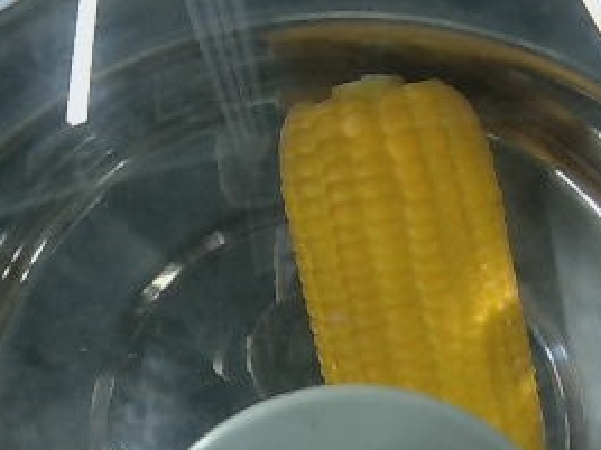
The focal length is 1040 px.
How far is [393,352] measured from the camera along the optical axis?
8.96 inches

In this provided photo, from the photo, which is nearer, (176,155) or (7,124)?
(7,124)

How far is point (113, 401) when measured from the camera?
0.29 metres

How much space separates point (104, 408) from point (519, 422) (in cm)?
11.7

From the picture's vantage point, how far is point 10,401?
10.71 inches

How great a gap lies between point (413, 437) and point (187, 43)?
0.11 m

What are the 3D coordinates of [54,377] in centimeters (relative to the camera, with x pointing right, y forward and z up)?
(-6.6, 27.8, -4.1)

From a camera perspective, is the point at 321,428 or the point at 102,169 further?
the point at 102,169

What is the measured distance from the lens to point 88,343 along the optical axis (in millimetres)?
282

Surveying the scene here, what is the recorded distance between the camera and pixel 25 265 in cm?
26.2

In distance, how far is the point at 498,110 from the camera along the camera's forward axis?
24.5cm

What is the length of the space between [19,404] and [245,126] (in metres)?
0.10

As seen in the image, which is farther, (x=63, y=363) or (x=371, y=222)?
(x=63, y=363)

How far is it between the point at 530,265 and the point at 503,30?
79mm

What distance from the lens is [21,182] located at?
24.4 cm

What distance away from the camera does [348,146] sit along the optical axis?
22.6cm

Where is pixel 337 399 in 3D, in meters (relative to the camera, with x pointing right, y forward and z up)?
(0.006, 0.162, -0.028)

